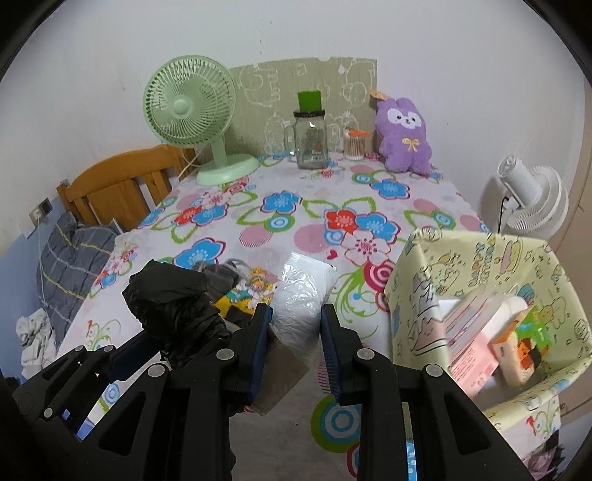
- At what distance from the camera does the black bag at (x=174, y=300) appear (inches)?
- 4.4 inches.
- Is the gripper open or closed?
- The gripper is partly open, with its fingers apart around an item.
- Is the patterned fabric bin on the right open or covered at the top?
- It is open at the top.
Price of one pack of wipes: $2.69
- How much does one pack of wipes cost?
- One pack of wipes costs $2.69.
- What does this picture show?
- A robot gripper holds a clear plastic-wrapped item over a table with a floral cover, with a patterned fabric bin, a green fan, a glass jar and a purple plush toy around it.
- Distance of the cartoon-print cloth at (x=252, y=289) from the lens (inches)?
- 9.2 inches.
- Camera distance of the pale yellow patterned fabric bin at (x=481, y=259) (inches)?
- 6.3 inches.
